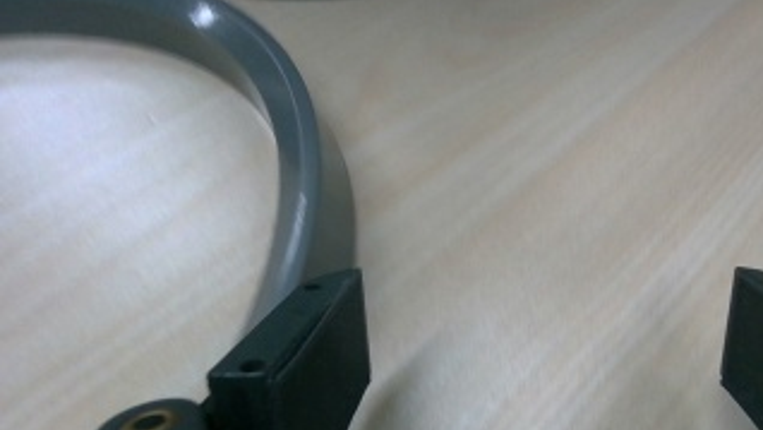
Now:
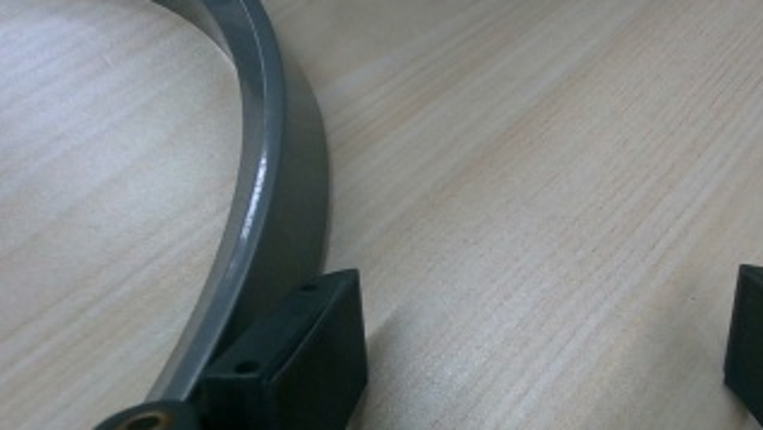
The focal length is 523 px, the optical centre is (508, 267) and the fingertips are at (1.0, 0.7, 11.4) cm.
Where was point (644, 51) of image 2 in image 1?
[648, 118]
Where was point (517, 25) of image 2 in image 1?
[531, 93]
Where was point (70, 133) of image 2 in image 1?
[117, 187]
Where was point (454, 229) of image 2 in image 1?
[471, 282]
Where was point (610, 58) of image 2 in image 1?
[618, 124]
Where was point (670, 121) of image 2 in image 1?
[673, 184]
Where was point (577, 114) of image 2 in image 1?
[586, 176]
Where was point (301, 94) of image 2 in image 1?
[330, 152]
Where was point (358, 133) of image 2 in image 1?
[382, 191]
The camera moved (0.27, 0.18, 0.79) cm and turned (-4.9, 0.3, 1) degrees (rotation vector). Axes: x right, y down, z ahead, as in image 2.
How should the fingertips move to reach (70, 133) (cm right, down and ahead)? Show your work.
Same point in image 1: (117, 187)
Lens distortion: small
Corrected for the turn = (117, 187) rotated by (4.9, -0.3, -1) degrees = (104, 147)
Parallax in x = 104 − 70 = 34 px
Pixels from centre = 104 − 508 = -404 px
Depth = (focal length × move right − pixels from centre × move ahead) / parallax = (523 × 0.27 − (-404) × 0.79) / 34 = (141.21 − (-319.16)) / 34 = 460.37 / 34 = 13.5 cm
Right of the camera = (x − centre x) × depth / focal length = (70 − 508) × 13.5 / 523 = -11.3 cm
Down from the camera = (y − centre y) × depth / focal length = (133 − 267) × 13.5 / 523 = -3.5 cm
Offset = (right, down, depth) − fingertips = (-11.3, -3.5, 13.5) − (1.0, 0.7, 11.4) = (-12.3, -4.2, 2.1) cm
Between the fingers? no
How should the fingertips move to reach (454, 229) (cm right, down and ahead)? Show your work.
Same point in image 1: (471, 282)
Lens distortion: small
Corrected for the turn = (471, 282) rotated by (4.9, -0.3, -1) degrees = (468, 238)
Parallax in x = 468 − 454 = 14 px
Pixels from centre = 468 − 508 = -40 px
Depth = (focal length × move right − pixels from centre × move ahead) / parallax = (523 × 0.27 − (-40) × 0.79) / 14 = (141.21 − (-31.6)) / 14 = 172.81 / 14 = 12.3 cm
Right of the camera = (x − centre x) × depth / focal length = (454 − 508) × 12.3 / 523 = -1.3 cm
Down from the camera = (y − centre y) × depth / focal length = (229 − 267) × 12.3 / 523 = -0.9 cm
Offset = (right, down, depth) − fingertips = (-1.3, -0.9, 12.3) − (1.0, 0.7, 11.4) = (-2.3, -1.6, 0.9) cm
Between the fingers? maybe
